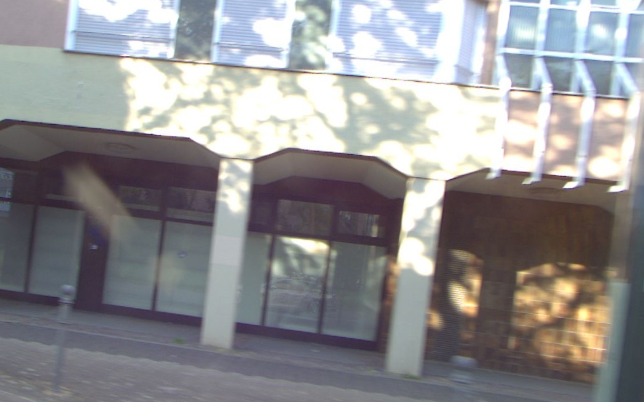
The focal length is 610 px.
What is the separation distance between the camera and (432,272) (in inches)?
398

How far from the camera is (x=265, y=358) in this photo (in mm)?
9925

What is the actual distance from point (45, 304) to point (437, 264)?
8.44m

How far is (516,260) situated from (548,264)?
1.95 ft

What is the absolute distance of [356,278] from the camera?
42.2 feet

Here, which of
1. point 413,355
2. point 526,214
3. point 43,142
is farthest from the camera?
point 526,214

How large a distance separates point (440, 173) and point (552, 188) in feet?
7.85

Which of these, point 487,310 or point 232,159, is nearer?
point 232,159

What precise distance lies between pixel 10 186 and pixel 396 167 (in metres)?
12.1

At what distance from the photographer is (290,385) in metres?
7.87

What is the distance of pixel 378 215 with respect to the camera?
511 inches

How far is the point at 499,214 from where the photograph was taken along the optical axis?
41.9 feet

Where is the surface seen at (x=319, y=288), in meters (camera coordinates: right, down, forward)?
(-0.06, 1.78, 12.86)

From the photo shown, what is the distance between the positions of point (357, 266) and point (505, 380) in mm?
3538

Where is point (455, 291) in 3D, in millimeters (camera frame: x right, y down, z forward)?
(2649, 1774, 12562)

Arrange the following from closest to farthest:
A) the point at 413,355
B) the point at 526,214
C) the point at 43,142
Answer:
the point at 413,355
the point at 43,142
the point at 526,214

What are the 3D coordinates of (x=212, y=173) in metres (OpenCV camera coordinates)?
(-2.36, -0.56, 13.06)

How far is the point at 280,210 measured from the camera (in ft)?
49.7

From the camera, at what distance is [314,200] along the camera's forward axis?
13.0 meters

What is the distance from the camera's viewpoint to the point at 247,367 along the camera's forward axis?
8.74 metres

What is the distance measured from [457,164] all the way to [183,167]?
582cm

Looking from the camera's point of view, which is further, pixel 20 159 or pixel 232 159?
pixel 20 159

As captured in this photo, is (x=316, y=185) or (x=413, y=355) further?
(x=316, y=185)
